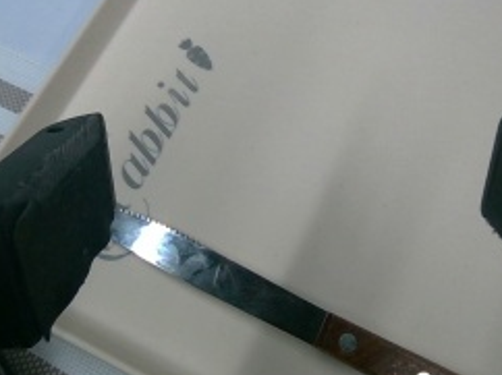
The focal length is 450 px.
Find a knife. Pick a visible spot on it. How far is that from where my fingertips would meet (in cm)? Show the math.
Where the fingertips would meet: at (287, 138), depth ≈ 10.8 cm
Knife: at (164, 247), depth ≈ 17.6 cm
Ahead = object depth - fingertip depth = 17.6 - 10.8 = 6.8 cm
Right of the fingertips ≈ -4.5 cm
Down from the fingertips ≈ 4.0 cm
Total distance = √(ahead² + right² + down²) = √(6.8² + (-4.5)² + 4.0²) = 9.1 cm
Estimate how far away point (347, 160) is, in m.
0.187
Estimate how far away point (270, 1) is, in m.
0.216
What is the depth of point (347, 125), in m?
0.192
